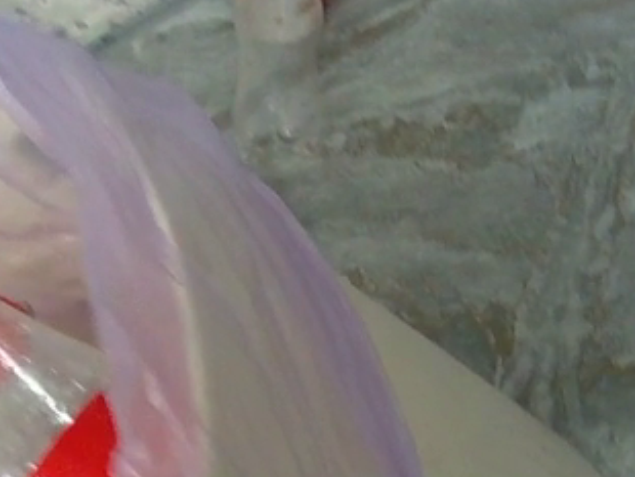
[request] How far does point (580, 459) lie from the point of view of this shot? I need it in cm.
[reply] roughly 34.5 centimeters
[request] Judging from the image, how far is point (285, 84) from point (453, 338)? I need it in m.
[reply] roughly 0.227 meters
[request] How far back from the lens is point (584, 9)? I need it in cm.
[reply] roughly 46.1 centimeters
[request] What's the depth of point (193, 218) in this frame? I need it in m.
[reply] roughly 0.132 meters
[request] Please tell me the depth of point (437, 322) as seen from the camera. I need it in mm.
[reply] roughly 440 millimeters
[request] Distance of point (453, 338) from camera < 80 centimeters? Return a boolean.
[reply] true
